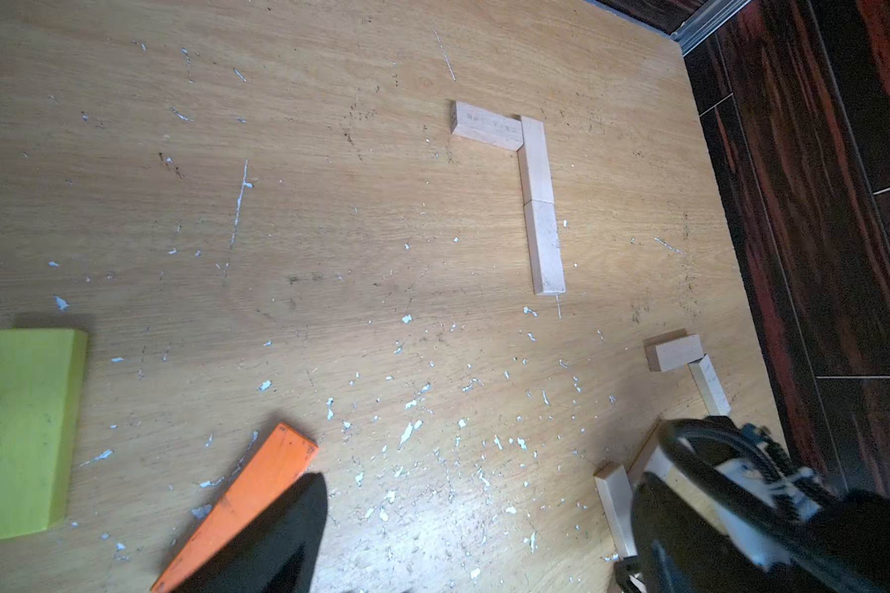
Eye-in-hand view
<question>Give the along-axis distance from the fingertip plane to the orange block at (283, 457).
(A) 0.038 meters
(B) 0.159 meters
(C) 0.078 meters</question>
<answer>C</answer>
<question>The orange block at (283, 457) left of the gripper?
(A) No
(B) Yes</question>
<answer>B</answer>
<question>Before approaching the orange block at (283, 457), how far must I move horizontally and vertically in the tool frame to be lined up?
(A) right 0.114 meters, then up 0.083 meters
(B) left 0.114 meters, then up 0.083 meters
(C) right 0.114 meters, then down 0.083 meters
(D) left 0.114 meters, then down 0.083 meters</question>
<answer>D</answer>
